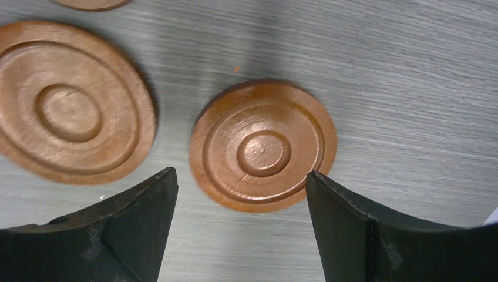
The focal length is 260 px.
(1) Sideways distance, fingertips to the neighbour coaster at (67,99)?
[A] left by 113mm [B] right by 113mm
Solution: A
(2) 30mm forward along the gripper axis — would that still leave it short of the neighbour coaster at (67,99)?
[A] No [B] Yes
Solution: B
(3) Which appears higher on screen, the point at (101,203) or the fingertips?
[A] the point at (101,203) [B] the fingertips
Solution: B
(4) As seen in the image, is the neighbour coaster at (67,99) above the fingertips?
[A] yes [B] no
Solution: A
